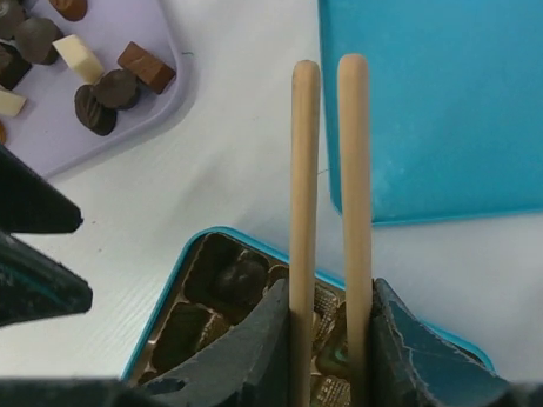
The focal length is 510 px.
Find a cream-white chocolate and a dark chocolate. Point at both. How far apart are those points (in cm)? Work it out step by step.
Cream-white chocolate: at (78, 55), depth ≈ 34.5 cm
Dark chocolate: at (116, 88), depth ≈ 34.3 cm
Offset in the image plane ≈ 3.6 cm
Depth offset = 34.5 − 34.3 = 0.2 cm
Straight-line distance = √(offset in the image plane² + depth offset²) = √(3.6² + 0.2²) = 3.6 cm
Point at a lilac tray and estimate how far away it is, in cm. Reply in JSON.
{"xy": [51, 141], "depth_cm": 36.9}
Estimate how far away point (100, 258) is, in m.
0.353
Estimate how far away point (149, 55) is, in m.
0.345
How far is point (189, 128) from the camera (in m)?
0.353
